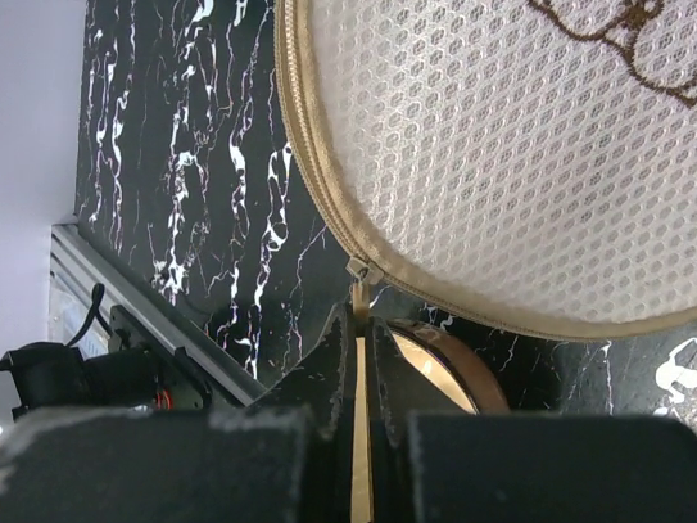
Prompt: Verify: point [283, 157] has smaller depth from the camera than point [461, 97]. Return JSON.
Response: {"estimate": false}

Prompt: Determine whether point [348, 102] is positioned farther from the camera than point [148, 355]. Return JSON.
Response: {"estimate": false}

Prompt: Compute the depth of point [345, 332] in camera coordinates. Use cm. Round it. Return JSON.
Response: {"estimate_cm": 12}

